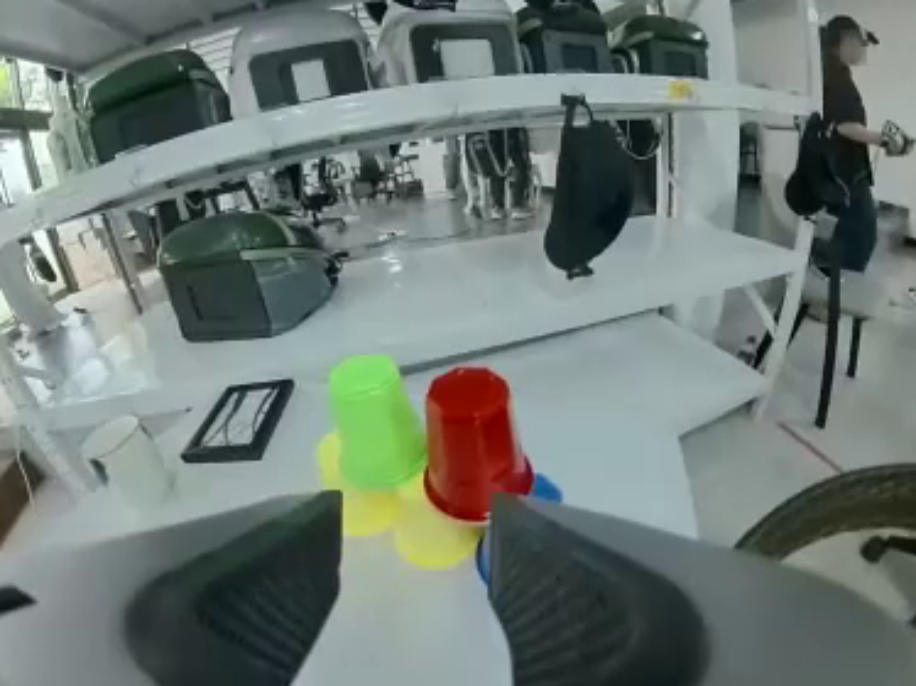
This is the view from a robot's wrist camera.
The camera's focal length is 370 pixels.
[INFO] the red cup at (471, 434) camera distance: 0.192 meters.
[INFO] the red cup at (471, 434) width, estimated: 0.050 meters.
[INFO] line length the red cup at (471, 434) to the green cup at (378, 427): 0.071 meters.
